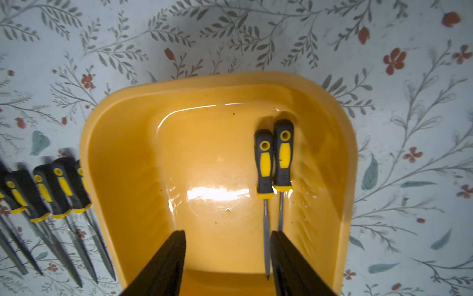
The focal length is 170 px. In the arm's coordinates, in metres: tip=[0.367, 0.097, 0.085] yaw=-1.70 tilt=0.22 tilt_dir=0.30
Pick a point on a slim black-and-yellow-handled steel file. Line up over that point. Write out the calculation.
Slim black-and-yellow-handled steel file: at (283, 125)
Where the gripper would land: (237, 177)
Offset right in the image ≈ 0.038 m
Offset up in the image ≈ 0.052 m
Image right, in the arm's axes = (cos(yaw), sin(yaw)) = (cos(-1.70), sin(-1.70)) = (-0.129, -0.992)
Image up, in the arm's axes = (-sin(yaw), cos(yaw)) = (0.992, -0.129)
Move = offset right × image right + offset up × image up = 0.038 × (-0.129, -0.992) + 0.052 × (0.992, -0.129) = (0.047, -0.044) m
Goal = tip + move = (0.367, 0.097) + (0.047, -0.044) = (0.414, 0.053) m
Length of the move = √(0.047² + (-0.044)²) = 0.064 m
Lined up to begin with (within 0.02 m)? 0.064 ≥ 0.02, so no
